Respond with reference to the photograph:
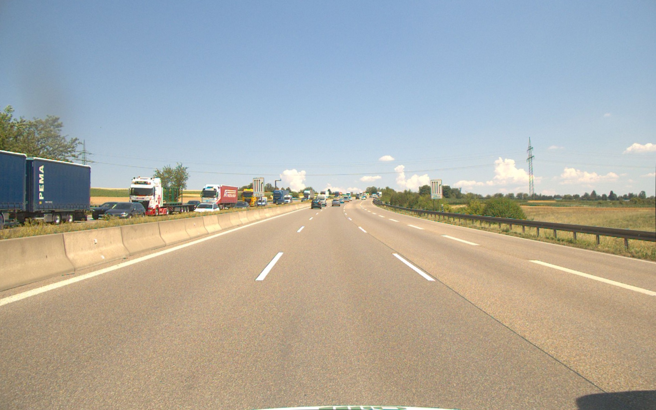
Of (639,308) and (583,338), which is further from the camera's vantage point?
(639,308)

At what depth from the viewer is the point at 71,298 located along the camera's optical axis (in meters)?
8.84

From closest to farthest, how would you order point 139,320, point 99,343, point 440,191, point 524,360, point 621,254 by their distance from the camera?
1. point 524,360
2. point 99,343
3. point 139,320
4. point 621,254
5. point 440,191

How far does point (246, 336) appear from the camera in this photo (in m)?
6.43

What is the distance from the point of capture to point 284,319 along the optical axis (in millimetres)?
7377

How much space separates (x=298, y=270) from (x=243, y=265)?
181 cm

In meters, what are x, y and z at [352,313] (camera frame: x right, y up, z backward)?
(0.28, -1.52, -7.85)

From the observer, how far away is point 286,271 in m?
12.5

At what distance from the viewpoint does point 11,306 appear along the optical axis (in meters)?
7.99

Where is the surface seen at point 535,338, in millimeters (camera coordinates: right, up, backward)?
(2379, -1540, -6500)

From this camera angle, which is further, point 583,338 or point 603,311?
point 603,311

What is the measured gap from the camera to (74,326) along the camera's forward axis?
689cm

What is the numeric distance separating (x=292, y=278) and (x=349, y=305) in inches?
125

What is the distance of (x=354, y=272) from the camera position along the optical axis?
1248cm

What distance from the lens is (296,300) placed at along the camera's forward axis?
8.78m

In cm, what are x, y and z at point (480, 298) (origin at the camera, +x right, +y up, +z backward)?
(245, -153, -917)

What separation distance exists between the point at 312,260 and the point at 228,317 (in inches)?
294

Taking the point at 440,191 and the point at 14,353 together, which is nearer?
the point at 14,353

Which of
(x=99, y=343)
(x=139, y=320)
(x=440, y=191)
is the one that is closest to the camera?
(x=99, y=343)

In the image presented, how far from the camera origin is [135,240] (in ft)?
54.4

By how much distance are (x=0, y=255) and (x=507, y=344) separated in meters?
8.48

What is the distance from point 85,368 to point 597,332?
19.2 feet

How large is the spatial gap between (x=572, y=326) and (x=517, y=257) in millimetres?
9418
